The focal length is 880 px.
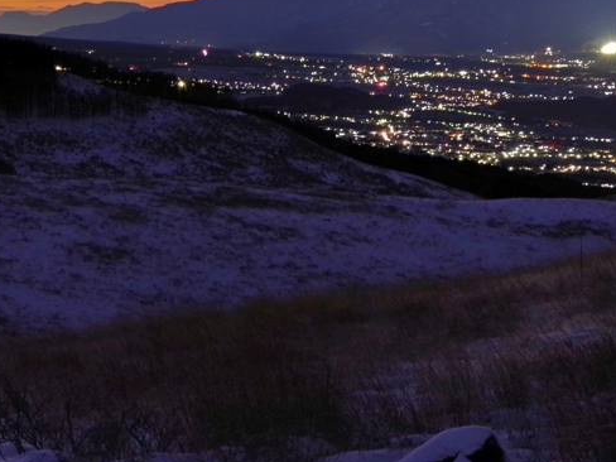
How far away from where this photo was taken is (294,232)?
31519 millimetres

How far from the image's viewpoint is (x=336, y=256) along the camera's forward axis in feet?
100

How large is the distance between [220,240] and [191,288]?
3453mm

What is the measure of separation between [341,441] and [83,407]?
11.2 feet

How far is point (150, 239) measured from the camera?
28.8 meters

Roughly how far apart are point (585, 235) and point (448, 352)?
96.4ft

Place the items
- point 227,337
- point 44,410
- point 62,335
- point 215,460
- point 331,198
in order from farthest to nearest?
point 331,198 > point 62,335 > point 227,337 > point 44,410 > point 215,460

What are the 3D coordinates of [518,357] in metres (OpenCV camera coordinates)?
(2.14, 1.29, 8.99)

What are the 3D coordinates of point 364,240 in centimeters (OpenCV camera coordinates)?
(207, 34, 3228)

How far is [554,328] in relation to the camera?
1072 cm

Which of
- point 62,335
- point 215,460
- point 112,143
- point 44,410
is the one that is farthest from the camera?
point 112,143

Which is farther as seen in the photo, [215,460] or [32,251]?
[32,251]

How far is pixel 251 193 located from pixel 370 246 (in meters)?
6.79

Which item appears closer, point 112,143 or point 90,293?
point 90,293

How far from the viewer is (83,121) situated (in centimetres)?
5431

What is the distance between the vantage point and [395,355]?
11.1m

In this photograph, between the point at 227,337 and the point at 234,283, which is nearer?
the point at 227,337

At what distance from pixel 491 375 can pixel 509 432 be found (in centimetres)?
171

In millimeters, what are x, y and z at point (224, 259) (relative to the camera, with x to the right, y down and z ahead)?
(-2746, 923, 28733)

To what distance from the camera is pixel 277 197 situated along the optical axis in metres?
36.6

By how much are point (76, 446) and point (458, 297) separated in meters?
11.0

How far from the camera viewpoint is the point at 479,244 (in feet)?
113

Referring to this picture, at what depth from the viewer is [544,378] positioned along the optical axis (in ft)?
25.9
